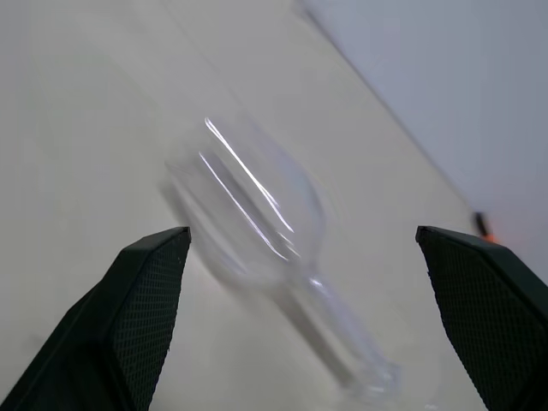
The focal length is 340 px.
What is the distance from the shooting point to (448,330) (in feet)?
0.275

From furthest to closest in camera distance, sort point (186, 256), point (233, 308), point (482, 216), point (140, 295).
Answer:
point (482, 216)
point (233, 308)
point (186, 256)
point (140, 295)

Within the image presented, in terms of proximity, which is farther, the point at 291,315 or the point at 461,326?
the point at 291,315

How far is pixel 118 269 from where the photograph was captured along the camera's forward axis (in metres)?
0.068

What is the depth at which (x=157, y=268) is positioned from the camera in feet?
0.248

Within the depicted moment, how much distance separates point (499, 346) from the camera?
65 mm

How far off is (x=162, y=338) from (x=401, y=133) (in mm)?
609

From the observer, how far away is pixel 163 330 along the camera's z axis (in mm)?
78

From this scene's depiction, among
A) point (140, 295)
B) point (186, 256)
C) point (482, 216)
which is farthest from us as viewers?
point (482, 216)

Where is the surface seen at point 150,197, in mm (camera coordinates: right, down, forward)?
(-74, -5, 209)

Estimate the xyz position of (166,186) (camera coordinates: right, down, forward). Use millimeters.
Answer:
(-68, -12, 221)

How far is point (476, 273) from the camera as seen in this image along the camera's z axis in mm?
73

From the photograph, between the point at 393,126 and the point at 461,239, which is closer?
the point at 461,239

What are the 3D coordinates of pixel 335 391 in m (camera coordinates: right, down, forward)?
(0.042, 0.121, 0.216)

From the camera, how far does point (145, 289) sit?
6.8cm

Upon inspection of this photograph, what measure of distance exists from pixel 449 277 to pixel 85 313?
0.082m

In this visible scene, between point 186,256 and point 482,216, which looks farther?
point 482,216

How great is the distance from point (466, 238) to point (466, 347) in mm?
25

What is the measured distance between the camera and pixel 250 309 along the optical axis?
0.681 feet

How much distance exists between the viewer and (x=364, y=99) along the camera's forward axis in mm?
598

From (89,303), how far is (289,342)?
17.4cm

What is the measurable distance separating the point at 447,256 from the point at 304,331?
160 millimetres

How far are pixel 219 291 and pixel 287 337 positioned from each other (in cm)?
5.4
